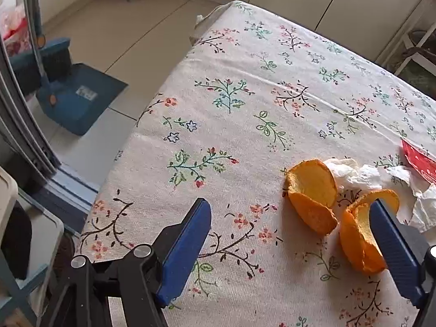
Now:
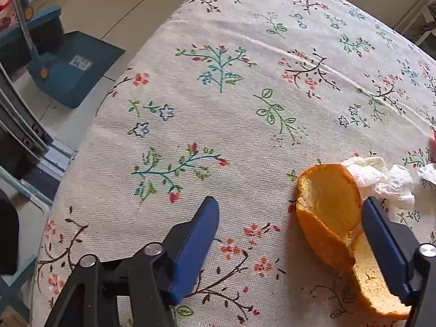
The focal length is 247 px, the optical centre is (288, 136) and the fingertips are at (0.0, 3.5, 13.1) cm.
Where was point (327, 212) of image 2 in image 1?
[310, 192]
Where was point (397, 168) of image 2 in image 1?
[366, 167]
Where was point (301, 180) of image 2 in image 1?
[290, 174]
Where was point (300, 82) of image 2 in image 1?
[288, 105]
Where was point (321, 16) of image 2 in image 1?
[304, 54]
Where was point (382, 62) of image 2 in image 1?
[356, 87]
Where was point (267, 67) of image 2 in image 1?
[262, 95]
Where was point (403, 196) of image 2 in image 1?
[371, 186]
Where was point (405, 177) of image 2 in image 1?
[373, 172]
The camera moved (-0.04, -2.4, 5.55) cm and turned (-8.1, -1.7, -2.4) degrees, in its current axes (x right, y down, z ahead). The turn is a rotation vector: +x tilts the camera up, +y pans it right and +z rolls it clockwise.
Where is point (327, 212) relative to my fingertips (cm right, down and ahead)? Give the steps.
Same point in image 1: (310, 192)
Lens distortion: small
Corrected for the turn = (310, 192) rotated by (8.1, 1.7, 2.4) degrees = (315, 157)
Disparity in y = 157 − 212 = -55 px
Pixels from centre = 157 − 136 = 21 px
Depth = (focal length × move down − pixels from centre × move ahead) / disparity = (247 × (-2.4) − 21 × 5.55) / (-55) = (-592.8 − 116.55) / (-55) = -709.35 / (-55) = 12.9 cm
Right of the camera = (x − centre x) × depth / focal length = (327 − 288) × 12.9 / 247 = 2.0 cm
Down from the camera = (y − centre y) × depth / focal length = (212 − 136) × 12.9 / 247 = 4.0 cm
From the fingertips = (right, down, depth) − fingertips = (2.0, 4.0, 12.9) − (0.0, 3.5, 13.1) = (2.0, 0.5, -0.2) cm
Is that point where the fingertips would close? maybe
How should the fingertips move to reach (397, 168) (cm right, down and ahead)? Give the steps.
Same point in image 1: (366, 167)
Lens distortion: noticeable, but triangulation still works here
Corrected for the turn = (366, 167) rotated by (8.1, 1.7, 2.4) degrees = (373, 135)
Disparity in y = 135 − 168 = -33 px
Pixels from centre = 135 − 136 = -1 px
Depth = (focal length × move down − pixels from centre × move ahead) / disparity = (247 × (-2.4) − (-1) × 5.55) / (-33) = (-592.8 − (-5.55)) / (-33) = -587.25 / (-33) = 17.8 cm
Right of the camera ≈ 8.5 cm
Down from the camera ≈ 2.5 cm
From the fingertips = (right, down, depth) − fingertips = (8.5, 2.5, 17.8) − (0.0, 3.5, 13.1) = (8.5, -1.0, 4.7) cm
Is that point where the fingertips would close? no
